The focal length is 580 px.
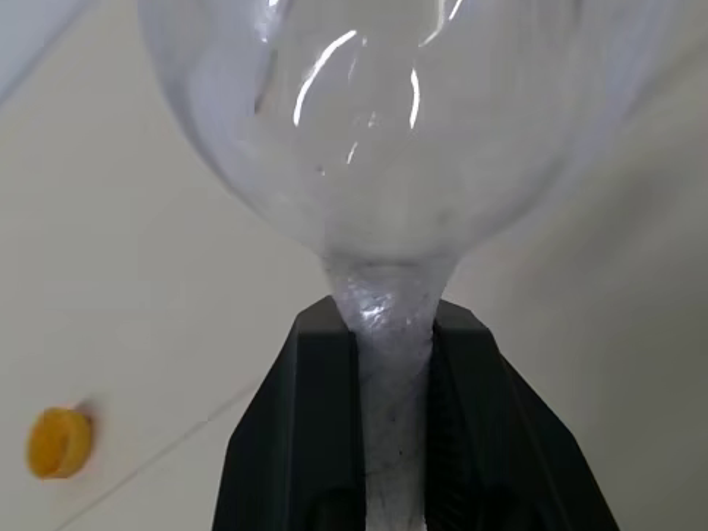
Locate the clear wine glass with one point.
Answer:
[398, 82]

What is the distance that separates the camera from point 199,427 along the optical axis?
21.9 centimetres

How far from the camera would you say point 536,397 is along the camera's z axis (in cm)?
7.0

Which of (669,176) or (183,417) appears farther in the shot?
(183,417)

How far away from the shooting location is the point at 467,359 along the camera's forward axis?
0.072m

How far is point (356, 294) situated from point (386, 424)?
0.017 metres

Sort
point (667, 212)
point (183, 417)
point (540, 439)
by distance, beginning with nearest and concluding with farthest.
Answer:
point (540, 439) → point (667, 212) → point (183, 417)

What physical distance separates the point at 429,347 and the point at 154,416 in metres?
0.192

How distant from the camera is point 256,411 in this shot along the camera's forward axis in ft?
0.222

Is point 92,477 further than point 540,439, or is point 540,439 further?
point 92,477

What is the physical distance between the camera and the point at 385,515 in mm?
77

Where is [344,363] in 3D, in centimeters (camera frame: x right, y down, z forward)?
(-0.1, 1.2, 6.9)

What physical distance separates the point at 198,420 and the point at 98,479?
0.063 m

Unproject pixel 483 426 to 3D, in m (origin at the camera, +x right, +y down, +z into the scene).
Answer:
(0.014, 0.018, 0.065)

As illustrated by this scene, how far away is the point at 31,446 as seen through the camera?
0.257m

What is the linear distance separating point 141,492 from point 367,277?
0.637ft

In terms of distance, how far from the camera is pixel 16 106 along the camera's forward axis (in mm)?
457

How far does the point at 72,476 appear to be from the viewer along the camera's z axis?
0.824 feet
